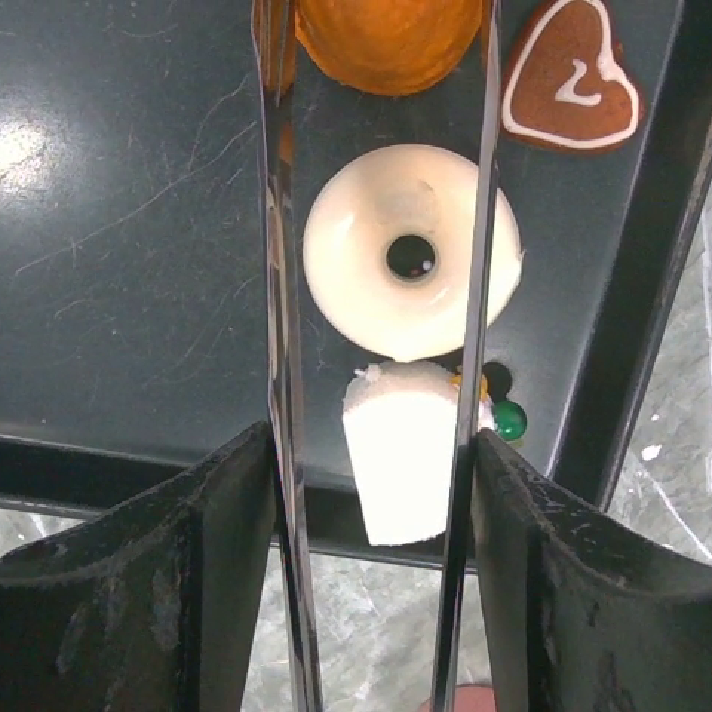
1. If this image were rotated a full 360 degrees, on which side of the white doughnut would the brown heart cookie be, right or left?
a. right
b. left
a. right
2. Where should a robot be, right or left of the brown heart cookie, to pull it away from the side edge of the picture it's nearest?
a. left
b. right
a. left
